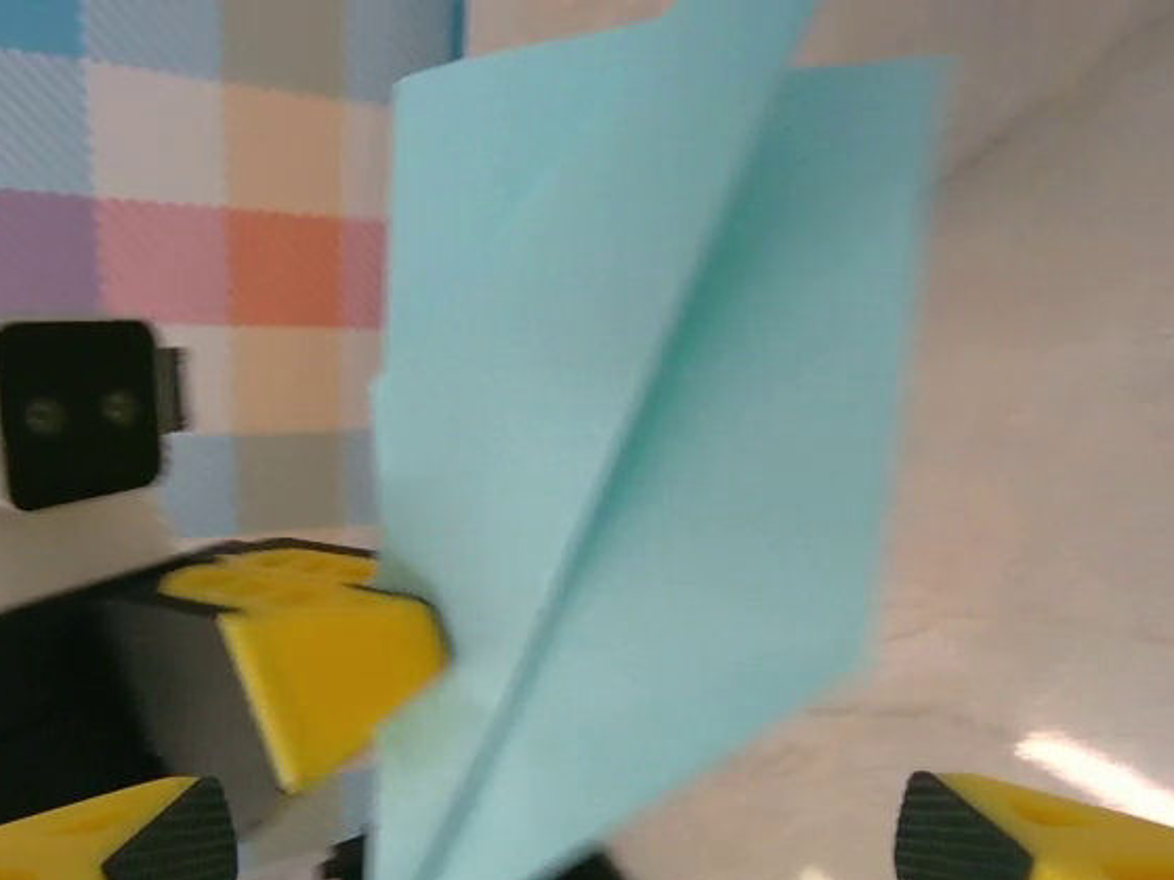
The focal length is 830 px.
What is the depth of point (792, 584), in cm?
13.6
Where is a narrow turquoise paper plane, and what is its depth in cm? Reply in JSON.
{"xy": [656, 253], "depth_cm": 12.8}
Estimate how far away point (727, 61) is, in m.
0.118
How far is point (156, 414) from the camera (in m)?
0.201
